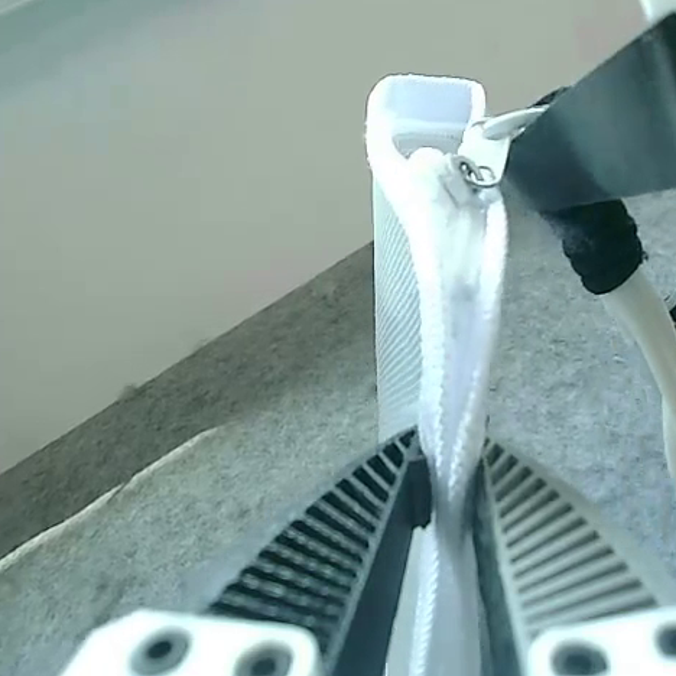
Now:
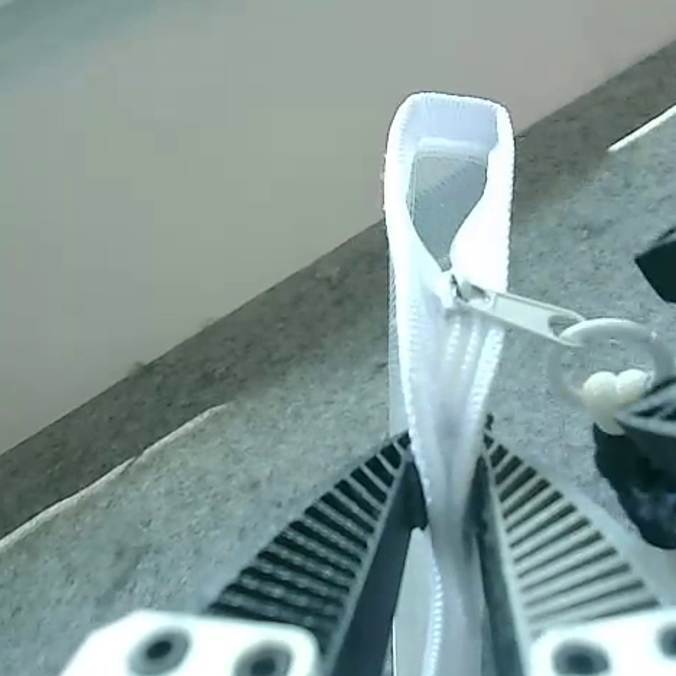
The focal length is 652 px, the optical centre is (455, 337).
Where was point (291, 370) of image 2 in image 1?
[284, 392]
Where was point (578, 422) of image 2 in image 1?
[580, 444]
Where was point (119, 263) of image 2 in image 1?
[108, 284]
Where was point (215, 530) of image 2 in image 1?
[202, 561]
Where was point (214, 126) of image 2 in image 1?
[205, 143]
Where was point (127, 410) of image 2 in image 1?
[116, 435]
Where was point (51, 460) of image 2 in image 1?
[37, 487]
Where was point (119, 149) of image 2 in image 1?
[107, 167]
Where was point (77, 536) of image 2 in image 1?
[60, 568]
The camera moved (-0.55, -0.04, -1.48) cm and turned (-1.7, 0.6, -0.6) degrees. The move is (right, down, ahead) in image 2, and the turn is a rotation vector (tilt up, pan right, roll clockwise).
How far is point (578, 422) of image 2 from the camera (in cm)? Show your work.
Match in image 1: (580, 444)
Lens distortion: small
Without the rotation = (580, 444) rotated by (1.7, -0.6, 0.6) degrees = (571, 425)
Parallax in x = 571 − 578 = -7 px, too small to triangulate
Depth ≈ 33.2 cm
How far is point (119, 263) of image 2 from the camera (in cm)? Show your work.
Match in image 1: (108, 284)
Lens distortion: small
Without the rotation = (108, 284) rotated by (1.7, -0.6, 0.6) degrees = (99, 260)
Parallax in x = 99 − 119 = -20 px
Pixels from centre = 99 − 455 = -356 px
Depth = (focal length × move right − pixels from centre × move ahead) ÷ parallax = (652 × (-0.55) − (-356) × (-1.48)) ÷ (-20) = (-358.6 − 526.88) ÷ (-20) = -885.48 ÷ (-20) = 44.3 cm
